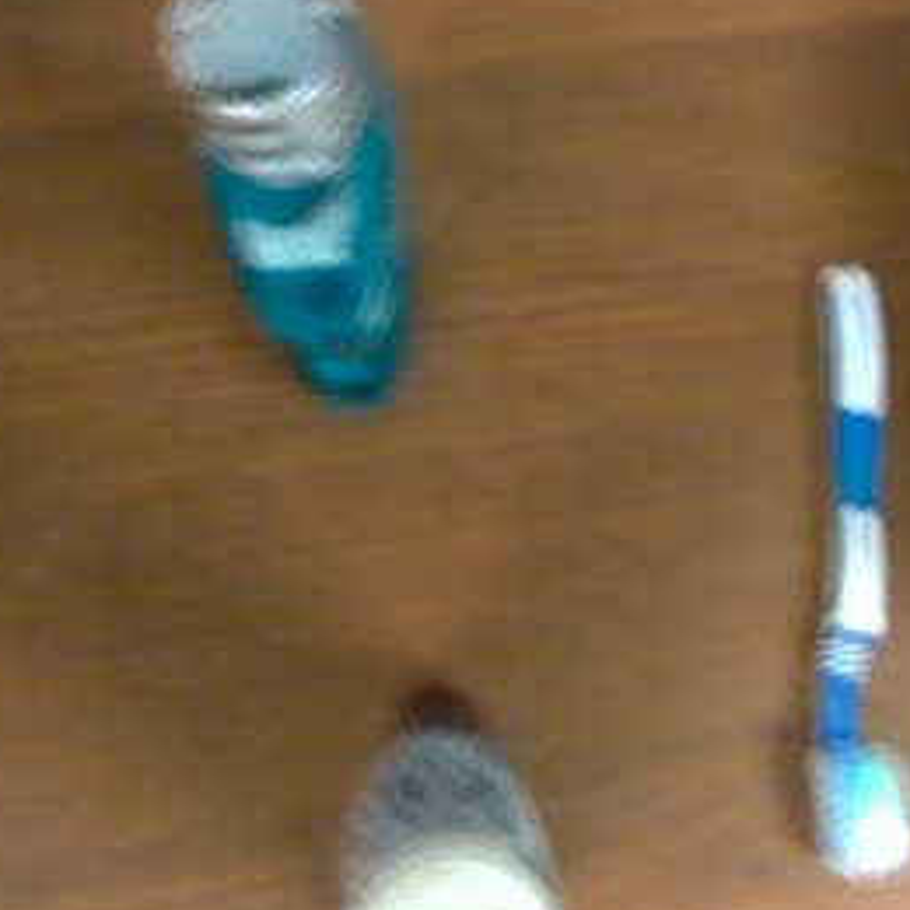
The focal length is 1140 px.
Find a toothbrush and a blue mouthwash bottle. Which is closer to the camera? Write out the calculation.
Toothbrush: pixel (862, 778), depth ≈ 34.4 cm
Blue mouthwash bottle: pixel (264, 33), depth ≈ 19.9 cm
Depths: 19.9 < 34.4
Closer to the camera: blue mouthwash bottle
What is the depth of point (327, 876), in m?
0.345
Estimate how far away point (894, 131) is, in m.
0.389
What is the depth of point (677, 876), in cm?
34.9
